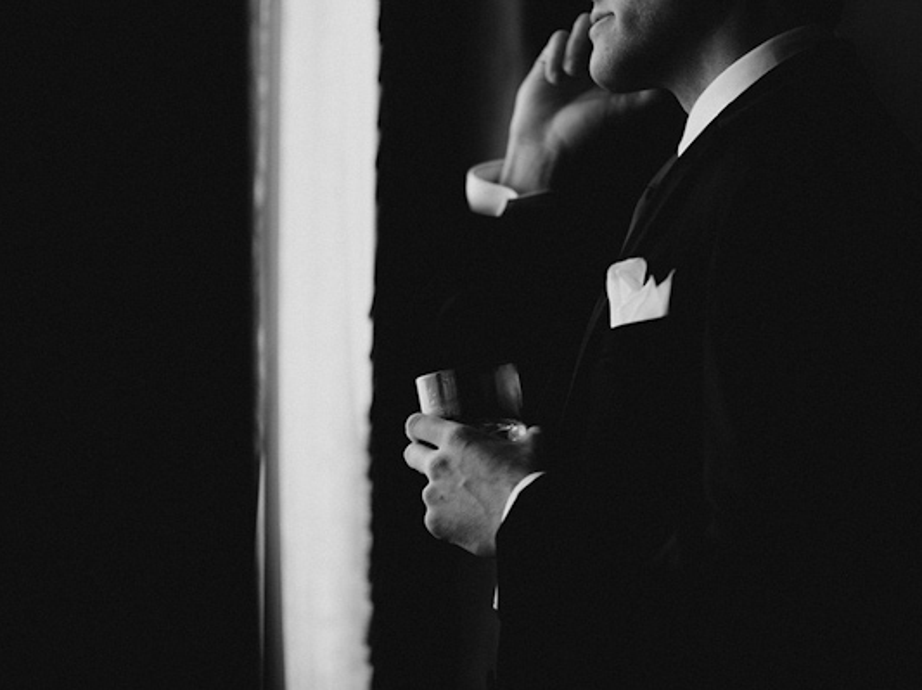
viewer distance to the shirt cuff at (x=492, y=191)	1.27m
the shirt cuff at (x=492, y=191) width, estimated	0.07m
